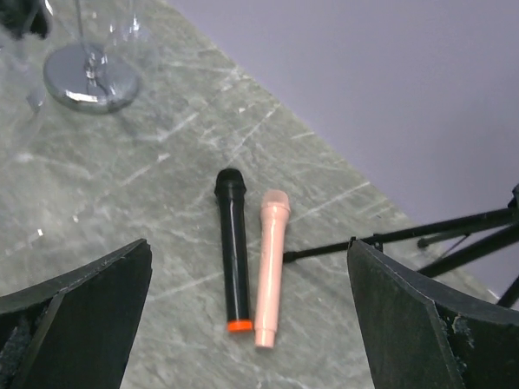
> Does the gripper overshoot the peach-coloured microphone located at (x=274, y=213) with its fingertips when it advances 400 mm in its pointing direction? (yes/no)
Yes.
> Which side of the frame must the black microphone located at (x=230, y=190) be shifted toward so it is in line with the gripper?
Right.
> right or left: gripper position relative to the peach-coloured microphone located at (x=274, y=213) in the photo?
Left.
